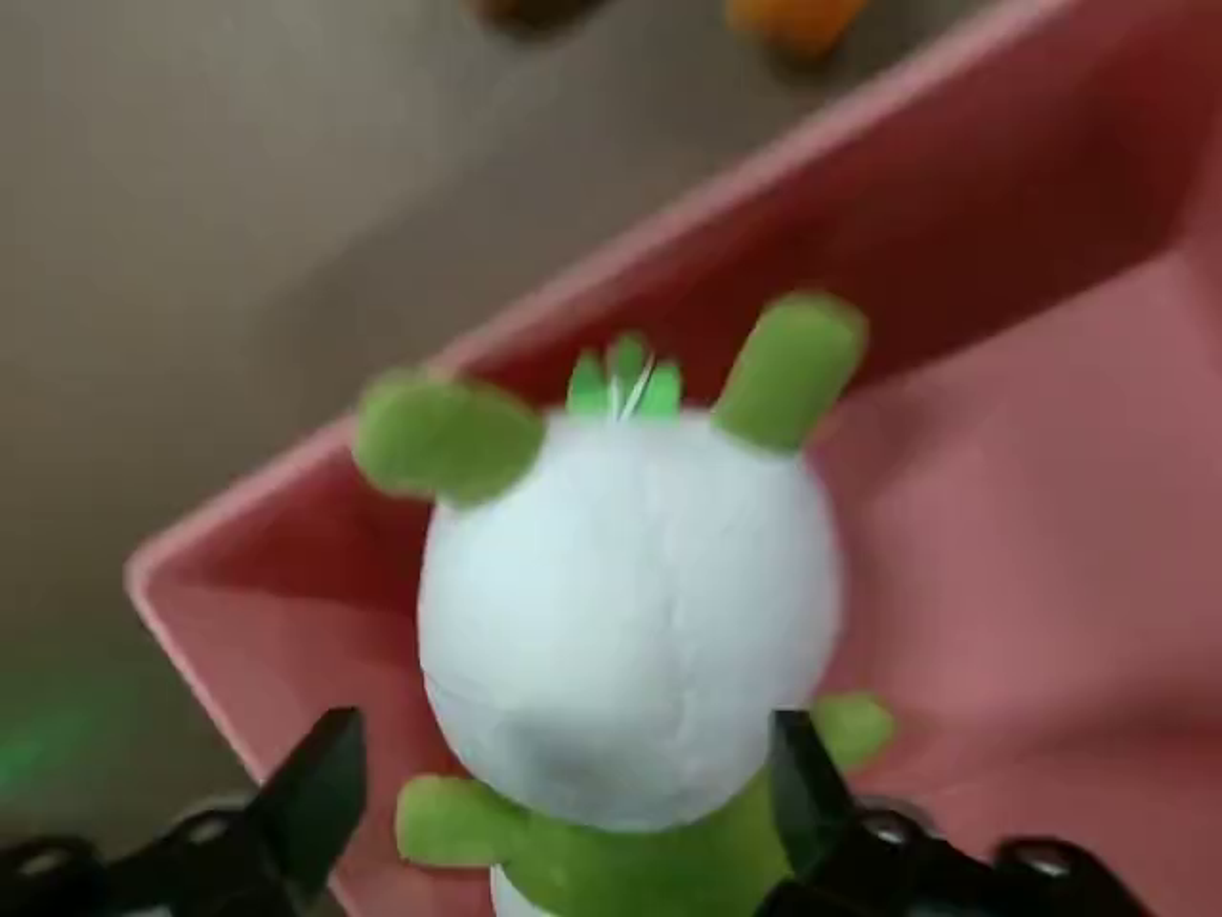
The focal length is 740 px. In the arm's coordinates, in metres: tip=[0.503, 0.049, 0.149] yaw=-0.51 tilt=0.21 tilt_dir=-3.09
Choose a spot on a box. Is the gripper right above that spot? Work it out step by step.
Box: pixel (1012, 199)
Going straight down, the gripper lands at: (573, 720)
Error right in the picture ≈ 0.113 m
Error up in the picture ≈ 0.115 m
Picture right, in the arm's axes = (cos(yaw), sin(yaw)) = (cos(-0.51), sin(-0.51)) = (0.873, -0.488)
Picture up, in the arm's axes = (-sin(yaw), cos(yaw)) = (0.488, 0.873)
Move = error right × picture right + error up × picture up = 0.113 × (0.873, -0.488) + 0.115 × (0.488, 0.873) = (0.155, 0.045) m
Target = tip + move = (0.503, 0.049) + (0.155, 0.045) = (0.658, 0.094) m
Length of the move = √(0.155² + 0.045²) = 0.161 m
Lined up (within 0.02 m)? 0.161 ≥ 0.02, so no
